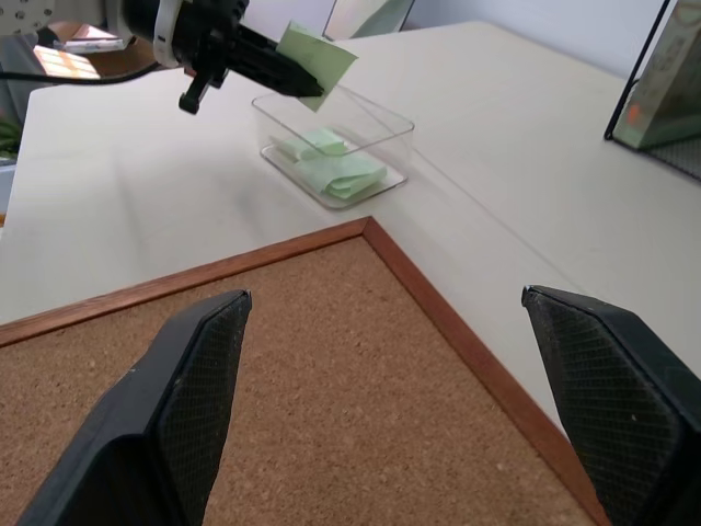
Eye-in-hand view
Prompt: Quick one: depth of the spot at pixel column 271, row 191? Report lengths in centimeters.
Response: 38.8 cm or so.

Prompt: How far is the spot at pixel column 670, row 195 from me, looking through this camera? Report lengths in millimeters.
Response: Roughly 399 mm from the viewpoint.

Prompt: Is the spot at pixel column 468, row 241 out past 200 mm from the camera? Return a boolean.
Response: true

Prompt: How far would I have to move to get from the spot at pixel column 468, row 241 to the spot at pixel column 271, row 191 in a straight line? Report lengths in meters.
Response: Around 0.177 m.

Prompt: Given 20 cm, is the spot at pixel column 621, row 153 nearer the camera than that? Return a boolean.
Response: false

